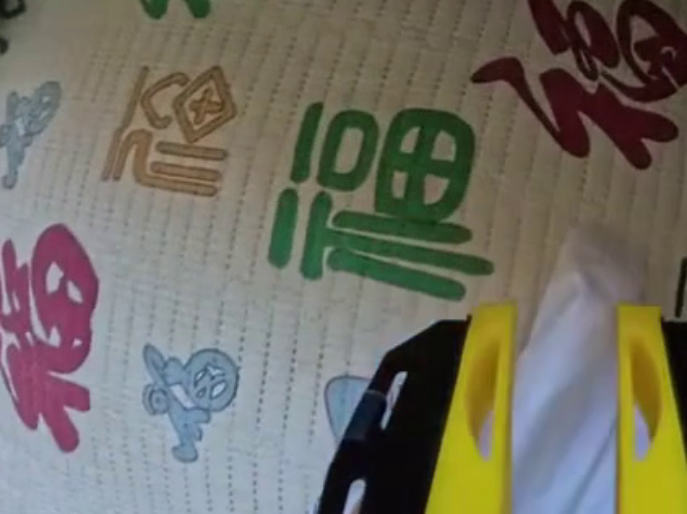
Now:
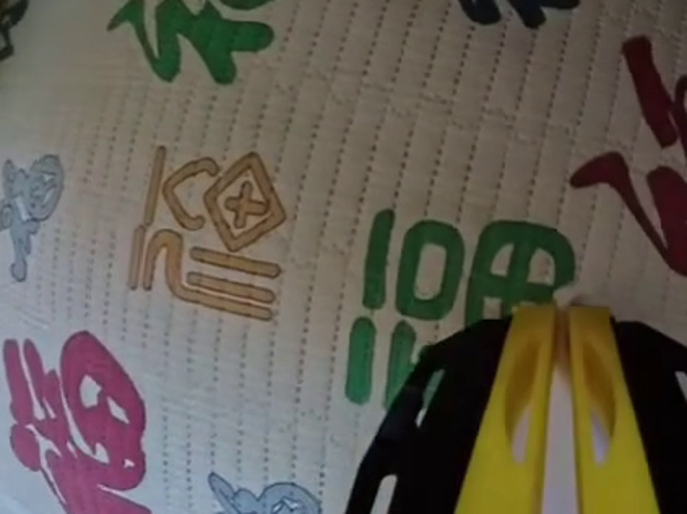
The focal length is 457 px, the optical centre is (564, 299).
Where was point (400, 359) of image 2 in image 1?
[317, 224]
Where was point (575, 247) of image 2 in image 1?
[475, 130]
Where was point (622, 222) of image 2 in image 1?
[517, 111]
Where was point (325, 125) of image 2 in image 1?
[275, 43]
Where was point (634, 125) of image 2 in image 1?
[529, 37]
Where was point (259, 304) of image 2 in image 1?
[206, 183]
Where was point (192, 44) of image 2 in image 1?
out of view
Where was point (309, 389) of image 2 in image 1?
[239, 255]
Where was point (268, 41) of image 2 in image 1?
out of view
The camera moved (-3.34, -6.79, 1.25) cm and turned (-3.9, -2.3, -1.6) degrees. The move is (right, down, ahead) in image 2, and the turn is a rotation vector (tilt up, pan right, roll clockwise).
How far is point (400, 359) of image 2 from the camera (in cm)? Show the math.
In image 1: (317, 224)
Lens distortion: too large to triangulate
Depth by eye ≈ 16.3 cm
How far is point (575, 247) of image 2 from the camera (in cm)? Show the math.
In image 1: (475, 130)
Lens distortion: too large to triangulate
Depth by eye ≈ 17.4 cm
